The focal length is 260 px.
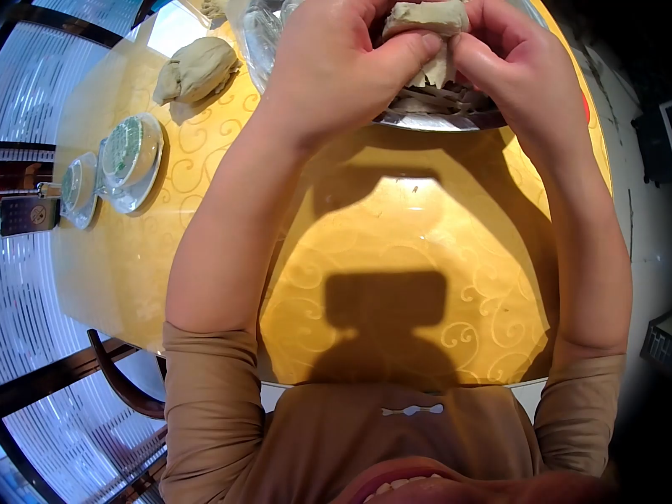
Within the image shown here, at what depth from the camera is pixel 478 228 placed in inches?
8.55

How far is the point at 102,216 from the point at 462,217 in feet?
1.767

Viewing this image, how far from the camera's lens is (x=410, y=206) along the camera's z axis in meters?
0.227

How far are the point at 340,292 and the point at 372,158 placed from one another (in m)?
0.131

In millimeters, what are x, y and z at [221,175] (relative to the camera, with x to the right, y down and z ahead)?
(-67, -46, 137)

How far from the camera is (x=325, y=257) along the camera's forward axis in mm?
249

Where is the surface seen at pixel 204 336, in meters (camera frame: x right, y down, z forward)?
(-0.112, 0.073, 0.193)

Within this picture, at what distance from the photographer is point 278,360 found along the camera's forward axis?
10.64 inches

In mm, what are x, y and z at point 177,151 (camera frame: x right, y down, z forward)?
(-199, -130, 266)

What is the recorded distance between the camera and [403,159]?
22.4 cm

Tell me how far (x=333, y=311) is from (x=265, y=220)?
13.1 cm

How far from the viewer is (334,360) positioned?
0.257 meters

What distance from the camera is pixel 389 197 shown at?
0.757 ft

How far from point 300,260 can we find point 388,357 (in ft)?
0.441

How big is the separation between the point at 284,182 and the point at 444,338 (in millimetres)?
210

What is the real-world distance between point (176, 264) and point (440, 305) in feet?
0.775

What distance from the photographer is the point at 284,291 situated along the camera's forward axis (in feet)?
0.854

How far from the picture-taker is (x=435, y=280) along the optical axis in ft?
0.757
